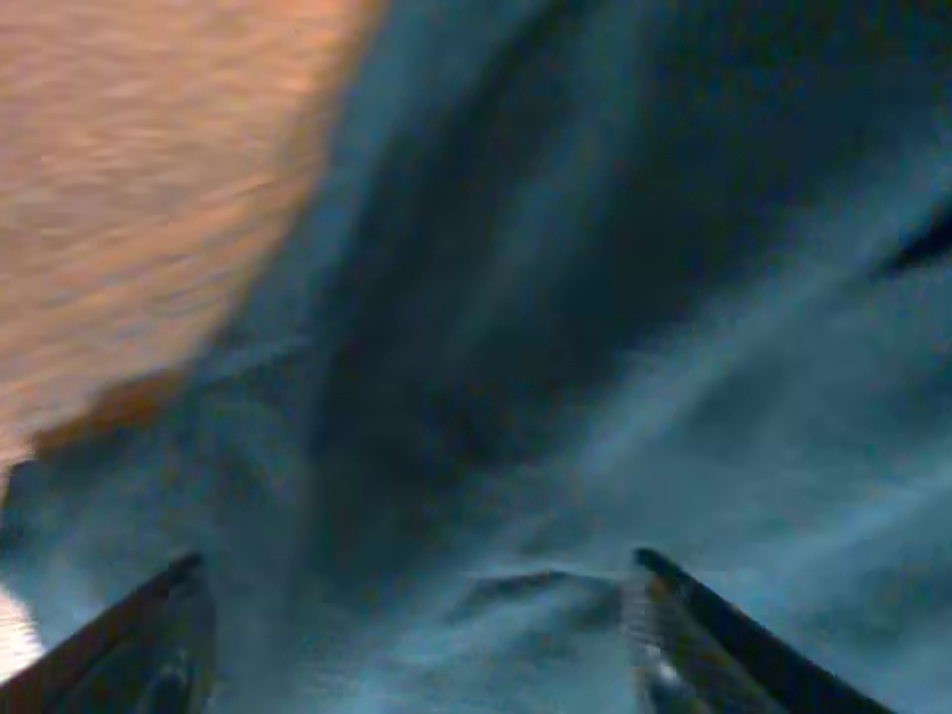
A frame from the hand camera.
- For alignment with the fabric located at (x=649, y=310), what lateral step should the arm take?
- Right 1.7 in
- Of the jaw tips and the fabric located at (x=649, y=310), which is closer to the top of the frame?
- The fabric located at (x=649, y=310)
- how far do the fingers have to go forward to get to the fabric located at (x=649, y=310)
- 1.7 in
